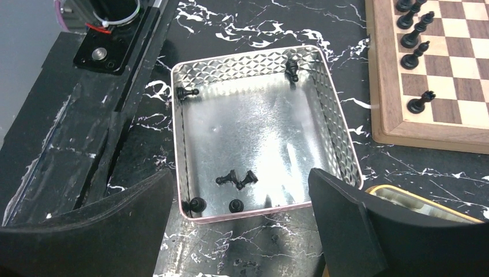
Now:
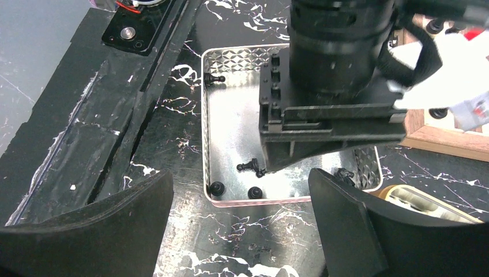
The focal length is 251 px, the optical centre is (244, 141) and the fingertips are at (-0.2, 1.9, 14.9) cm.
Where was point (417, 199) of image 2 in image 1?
[402, 198]
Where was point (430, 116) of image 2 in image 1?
[408, 111]
